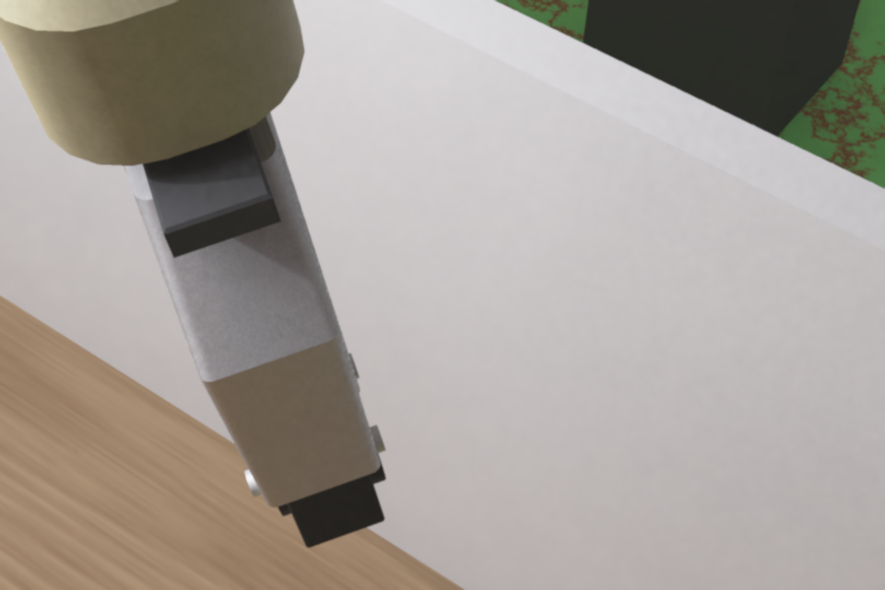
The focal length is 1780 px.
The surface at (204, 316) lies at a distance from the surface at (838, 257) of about 25 cm.
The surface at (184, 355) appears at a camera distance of 69 cm.
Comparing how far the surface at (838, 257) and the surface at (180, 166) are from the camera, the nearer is the surface at (180, 166).
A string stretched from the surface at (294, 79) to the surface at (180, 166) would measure 2 cm.
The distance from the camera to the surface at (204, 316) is 23 cm.
